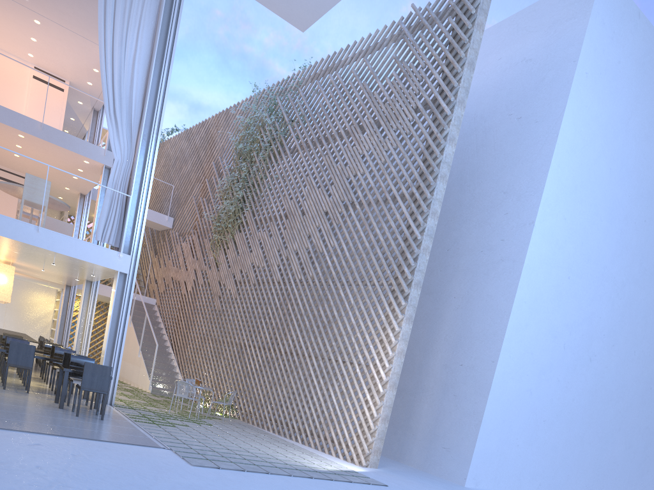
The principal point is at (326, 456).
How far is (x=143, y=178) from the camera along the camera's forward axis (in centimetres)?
474

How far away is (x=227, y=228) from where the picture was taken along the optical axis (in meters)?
7.02

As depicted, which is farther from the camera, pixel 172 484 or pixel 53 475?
pixel 172 484

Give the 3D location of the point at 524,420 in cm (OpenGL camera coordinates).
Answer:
(199, 36, -530)

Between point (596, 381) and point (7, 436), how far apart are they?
562cm

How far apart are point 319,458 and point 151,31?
4.01 m

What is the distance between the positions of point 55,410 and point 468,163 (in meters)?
4.70

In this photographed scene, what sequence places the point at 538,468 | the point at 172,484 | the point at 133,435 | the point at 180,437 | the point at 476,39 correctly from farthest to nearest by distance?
the point at 538,468, the point at 476,39, the point at 180,437, the point at 133,435, the point at 172,484

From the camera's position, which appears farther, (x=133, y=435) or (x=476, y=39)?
(x=476, y=39)

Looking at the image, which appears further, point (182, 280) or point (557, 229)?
point (182, 280)

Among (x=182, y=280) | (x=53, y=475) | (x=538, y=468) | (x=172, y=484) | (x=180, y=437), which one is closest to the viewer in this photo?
(x=53, y=475)

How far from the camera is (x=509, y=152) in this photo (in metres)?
5.05

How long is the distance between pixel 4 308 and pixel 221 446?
288 inches

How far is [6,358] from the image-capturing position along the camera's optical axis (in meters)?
4.89

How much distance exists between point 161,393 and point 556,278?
5.08 meters

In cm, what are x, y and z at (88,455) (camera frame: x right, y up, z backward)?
(-128, 0, -282)

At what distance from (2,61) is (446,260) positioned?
19.7 ft

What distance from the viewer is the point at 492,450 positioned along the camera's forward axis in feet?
16.9

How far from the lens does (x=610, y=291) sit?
5.57 metres

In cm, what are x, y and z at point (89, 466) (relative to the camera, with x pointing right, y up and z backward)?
(-118, -5, -261)

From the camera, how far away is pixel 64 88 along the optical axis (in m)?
6.83

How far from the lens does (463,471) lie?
508 cm

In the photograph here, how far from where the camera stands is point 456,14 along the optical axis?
14.7ft
